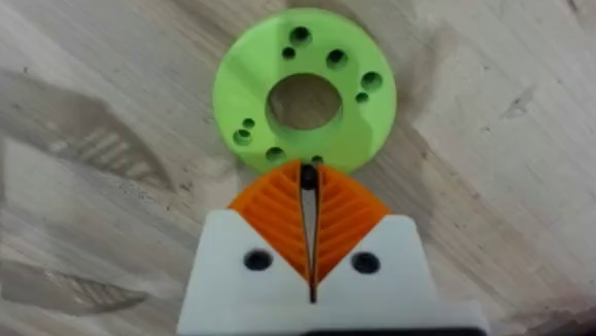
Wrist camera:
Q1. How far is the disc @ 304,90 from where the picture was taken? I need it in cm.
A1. 19.4cm

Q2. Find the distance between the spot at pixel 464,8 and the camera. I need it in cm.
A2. 17.4cm

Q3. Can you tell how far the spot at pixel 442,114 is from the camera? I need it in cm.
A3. 20.0cm

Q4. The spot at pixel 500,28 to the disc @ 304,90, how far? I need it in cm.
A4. 9.9cm

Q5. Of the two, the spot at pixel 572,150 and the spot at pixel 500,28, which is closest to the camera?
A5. The spot at pixel 500,28

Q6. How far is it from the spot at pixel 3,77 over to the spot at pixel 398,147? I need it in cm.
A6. 21.2cm

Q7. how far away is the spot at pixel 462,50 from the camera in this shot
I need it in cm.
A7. 18.3cm

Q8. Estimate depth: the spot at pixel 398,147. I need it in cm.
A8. 21.0cm

